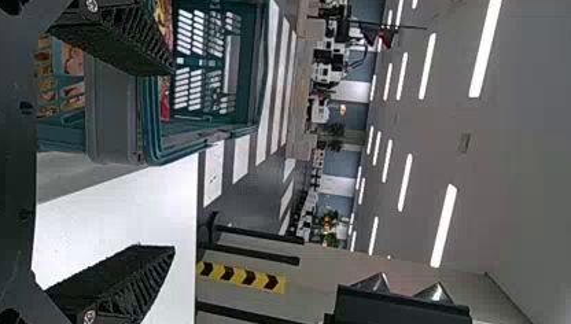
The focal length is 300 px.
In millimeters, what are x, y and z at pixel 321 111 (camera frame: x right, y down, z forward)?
(1137, -1570, 9319)

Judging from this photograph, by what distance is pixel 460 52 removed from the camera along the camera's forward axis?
171.65 inches

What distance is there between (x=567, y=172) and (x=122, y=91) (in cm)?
288.7

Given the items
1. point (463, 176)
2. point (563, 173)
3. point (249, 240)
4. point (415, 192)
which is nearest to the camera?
point (563, 173)

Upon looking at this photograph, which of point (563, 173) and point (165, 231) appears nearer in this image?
point (165, 231)

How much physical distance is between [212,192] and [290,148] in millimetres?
4234

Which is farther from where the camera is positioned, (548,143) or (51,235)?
(548,143)

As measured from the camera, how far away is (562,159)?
2.189 meters

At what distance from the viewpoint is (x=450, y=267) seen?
3.645 metres

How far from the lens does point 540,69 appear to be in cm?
256.5

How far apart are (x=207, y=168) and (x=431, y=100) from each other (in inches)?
176.06

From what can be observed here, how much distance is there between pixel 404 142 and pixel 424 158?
1708 mm

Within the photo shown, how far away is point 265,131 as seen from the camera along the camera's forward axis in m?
4.473

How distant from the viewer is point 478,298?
2489mm

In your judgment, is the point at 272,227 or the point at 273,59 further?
the point at 272,227

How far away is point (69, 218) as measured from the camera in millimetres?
333

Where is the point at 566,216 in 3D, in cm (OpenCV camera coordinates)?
(197.8, 38.3, 208.3)

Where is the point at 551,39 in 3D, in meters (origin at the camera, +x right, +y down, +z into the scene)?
(2.244, -1.041, 2.492)

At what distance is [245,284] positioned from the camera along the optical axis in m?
2.459

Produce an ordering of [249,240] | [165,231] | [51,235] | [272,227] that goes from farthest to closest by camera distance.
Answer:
1. [272,227]
2. [249,240]
3. [165,231]
4. [51,235]

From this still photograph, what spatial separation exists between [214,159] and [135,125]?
2.565 m

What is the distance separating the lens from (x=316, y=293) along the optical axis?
2404mm

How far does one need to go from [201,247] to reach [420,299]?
1699mm
